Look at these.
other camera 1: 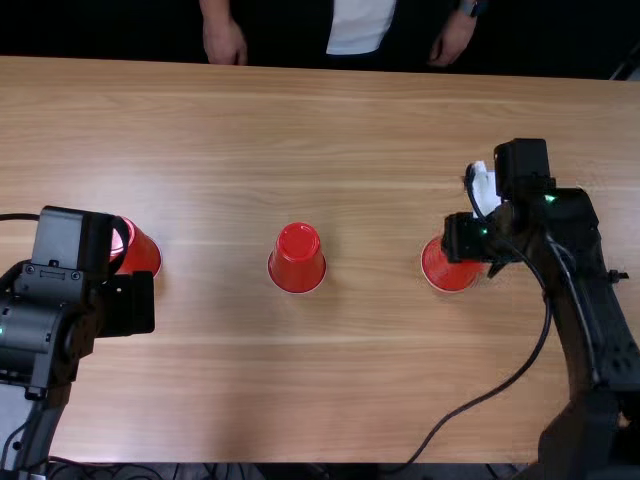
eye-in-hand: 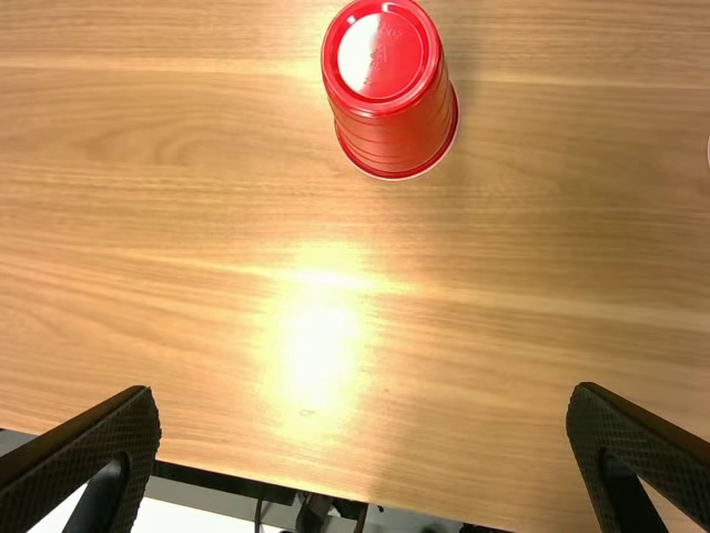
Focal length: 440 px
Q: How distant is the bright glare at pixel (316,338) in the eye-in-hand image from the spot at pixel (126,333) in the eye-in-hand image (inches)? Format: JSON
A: {"estimate_in": 6.8}
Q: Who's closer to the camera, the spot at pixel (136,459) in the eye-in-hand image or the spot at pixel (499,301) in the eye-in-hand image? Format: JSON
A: {"estimate": "spot at pixel (136,459) in the eye-in-hand image"}
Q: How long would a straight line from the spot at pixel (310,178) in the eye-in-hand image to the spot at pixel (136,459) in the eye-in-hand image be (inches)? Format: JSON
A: {"estimate_in": 11.5}
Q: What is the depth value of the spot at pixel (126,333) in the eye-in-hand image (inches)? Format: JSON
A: {"estimate_in": 14.9}
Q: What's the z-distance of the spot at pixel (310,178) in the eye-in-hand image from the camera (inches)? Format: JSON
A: {"estimate_in": 13.6}
